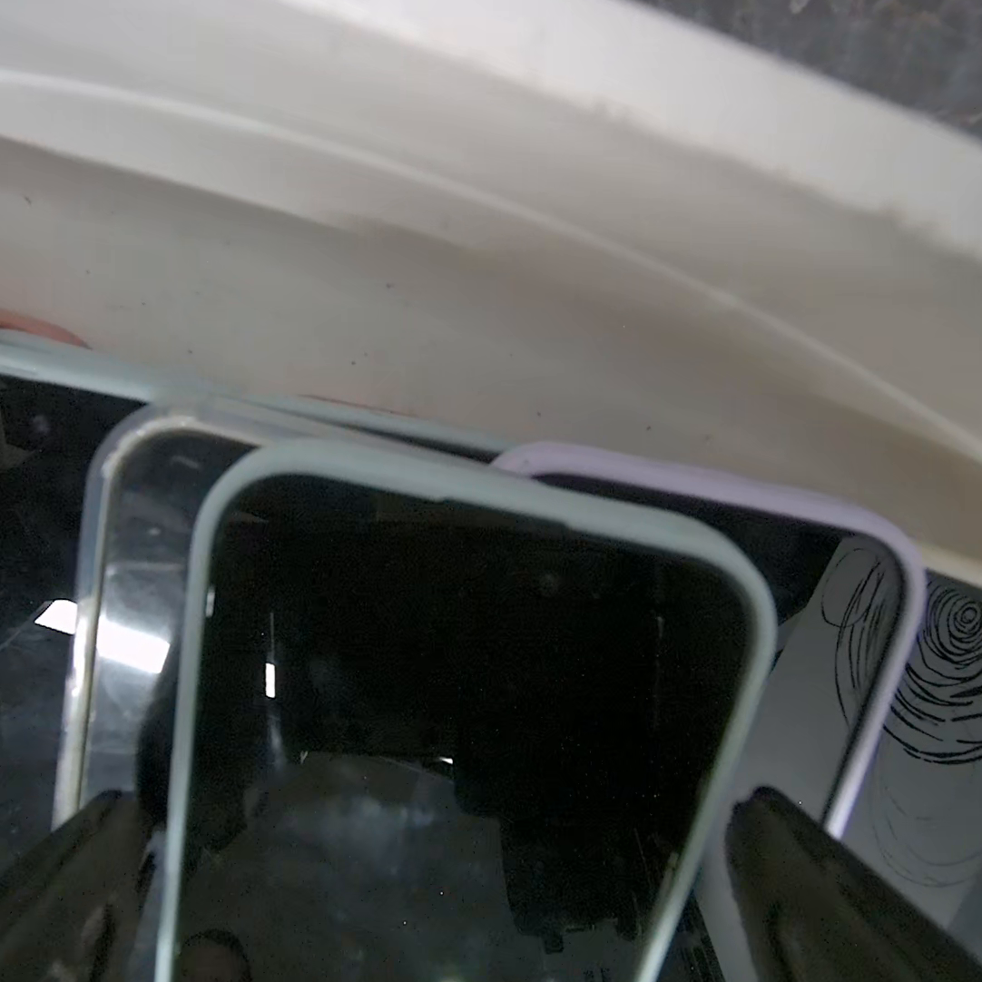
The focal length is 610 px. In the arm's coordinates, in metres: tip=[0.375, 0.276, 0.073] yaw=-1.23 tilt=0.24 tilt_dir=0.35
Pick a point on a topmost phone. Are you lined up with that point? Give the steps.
Topmost phone: pixel (462, 731)
Spot straight below the gripper: (443, 820)
Error right in the image ≈ 0.003 m
Error up in the image ≈ 0.015 m
Image right, in the arm's axes = (cos(yaw), sin(yaw)) = (cos(-1.23), sin(-1.23)) = (0.334, -0.942)
Image up, in the arm's axes = (-sin(yaw), cos(yaw)) = (0.942, 0.334)
Move = error right × image right + error up × image up = 0.003 × (0.334, -0.942) + 0.015 × (0.942, 0.334) = (0.015, 0.002) m
Goal = tip + move = (0.375, 0.276) + (0.015, 0.002) = (0.390, 0.278) m
Length of the move = √(0.015² + 0.002²) = 0.015 m
Lined up (within 0.02 m)? 0.015 < 0.02, so yes
